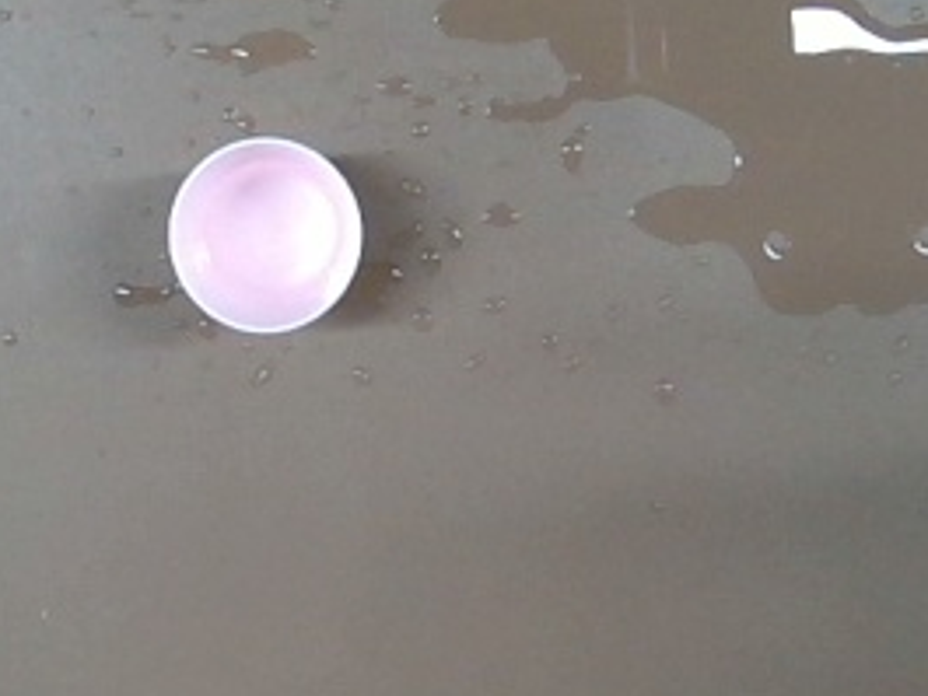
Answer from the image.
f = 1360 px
Sharing only one half of the picture, right or left, which half would mostly leave out the pink cup? right
If you had to point to where the pink cup isn't, would you point right or left of centre? right
